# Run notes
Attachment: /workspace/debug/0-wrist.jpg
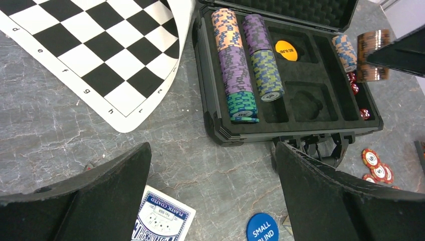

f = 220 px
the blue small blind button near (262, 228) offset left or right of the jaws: Right 6.3 centimeters
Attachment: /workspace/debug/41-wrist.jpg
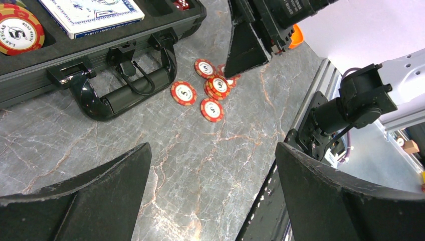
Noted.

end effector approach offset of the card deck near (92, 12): 14.6 centimeters
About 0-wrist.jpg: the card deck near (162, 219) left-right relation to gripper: Left
